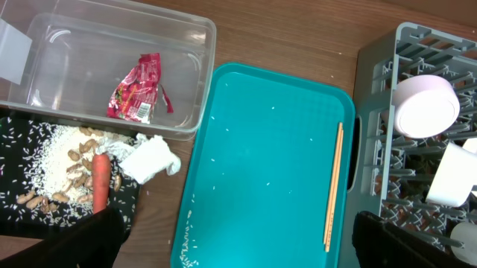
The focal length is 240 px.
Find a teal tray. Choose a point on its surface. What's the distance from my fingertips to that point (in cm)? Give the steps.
Where the fingertips would meet: pixel (236, 220), depth ≈ 9.5 cm
Teal tray: pixel (261, 149), depth ≈ 46.7 cm
Forward = object depth - fingertip depth = 46.7 - 9.5 = 37.2 cm
Right of the fingertips ≈ 4.4 cm
Down from the fingertips ≈ -0.5 cm
Straight-line distance = √(forward² + right² + down²) = √(37.2² + 4.4² + (-0.5)²) = 37.5 cm
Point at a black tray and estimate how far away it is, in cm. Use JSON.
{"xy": [15, 131], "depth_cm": 40.5}
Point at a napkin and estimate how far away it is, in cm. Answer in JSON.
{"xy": [153, 157], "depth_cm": 38.1}
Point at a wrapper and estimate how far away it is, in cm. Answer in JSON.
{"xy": [138, 89], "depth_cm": 42.3}
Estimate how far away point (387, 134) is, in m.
0.406
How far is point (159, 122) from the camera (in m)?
0.444
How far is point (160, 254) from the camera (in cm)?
42.2
